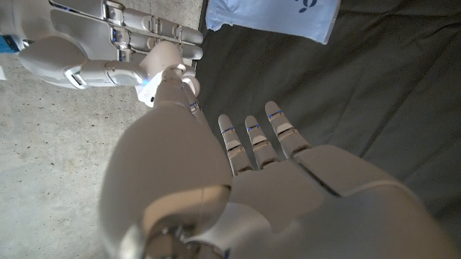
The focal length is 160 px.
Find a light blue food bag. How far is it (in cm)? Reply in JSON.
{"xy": [303, 18], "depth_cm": 14.3}
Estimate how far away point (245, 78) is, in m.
0.616
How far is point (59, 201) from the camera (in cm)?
69.6
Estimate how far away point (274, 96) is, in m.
0.554
